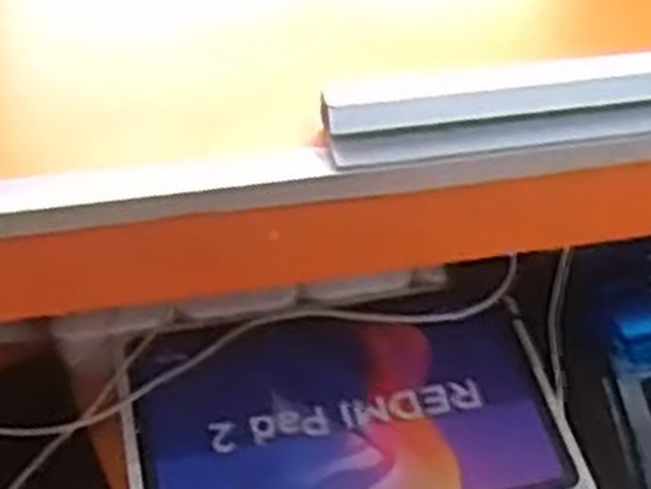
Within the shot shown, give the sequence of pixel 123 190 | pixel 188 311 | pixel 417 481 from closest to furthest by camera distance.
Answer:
pixel 123 190 < pixel 417 481 < pixel 188 311

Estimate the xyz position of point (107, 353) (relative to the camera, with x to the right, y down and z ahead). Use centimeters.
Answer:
(-14.4, 7.2, 74.4)

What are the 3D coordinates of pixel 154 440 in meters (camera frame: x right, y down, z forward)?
(-0.102, 0.118, 0.674)

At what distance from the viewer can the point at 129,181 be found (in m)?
0.45

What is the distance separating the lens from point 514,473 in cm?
66.7

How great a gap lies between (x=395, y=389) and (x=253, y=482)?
0.11 metres

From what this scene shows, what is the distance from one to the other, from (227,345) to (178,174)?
0.29 m

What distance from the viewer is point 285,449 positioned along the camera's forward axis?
2.215 ft

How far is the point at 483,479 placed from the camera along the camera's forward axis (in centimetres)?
66.5

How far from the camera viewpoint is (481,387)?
0.71 meters

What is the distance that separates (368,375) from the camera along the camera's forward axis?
71.5 centimetres

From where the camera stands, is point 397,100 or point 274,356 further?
point 274,356

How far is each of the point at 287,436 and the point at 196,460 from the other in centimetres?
5.7

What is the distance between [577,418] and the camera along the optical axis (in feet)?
2.28

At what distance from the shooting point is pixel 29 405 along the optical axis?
78.6 centimetres

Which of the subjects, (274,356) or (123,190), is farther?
(274,356)

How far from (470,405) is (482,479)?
51mm

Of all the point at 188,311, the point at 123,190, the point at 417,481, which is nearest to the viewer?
the point at 123,190

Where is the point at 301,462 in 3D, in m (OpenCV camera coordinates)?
(-0.014, 0.131, 0.669)

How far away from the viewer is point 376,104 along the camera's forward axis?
1.551 ft

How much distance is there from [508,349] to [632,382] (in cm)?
9.4

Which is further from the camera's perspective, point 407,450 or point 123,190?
point 407,450

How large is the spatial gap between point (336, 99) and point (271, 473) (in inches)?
10.98
